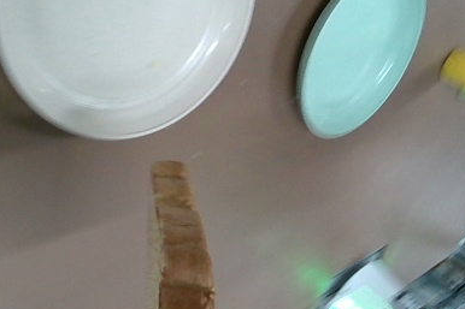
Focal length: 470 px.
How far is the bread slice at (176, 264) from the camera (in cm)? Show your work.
Actual size ≈ 1.8 cm
Endpoints: (155, 266), (210, 261)
Apparent size = sqrt((210 - 155)^2 + (266 - 261)^2) = 55 px
Distance from the camera = focal length * actual size / apparent size = 470 * 1.8 / 55 = 15.4 cm
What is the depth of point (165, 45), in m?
0.373
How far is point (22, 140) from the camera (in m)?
0.349
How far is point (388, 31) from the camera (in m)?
0.572
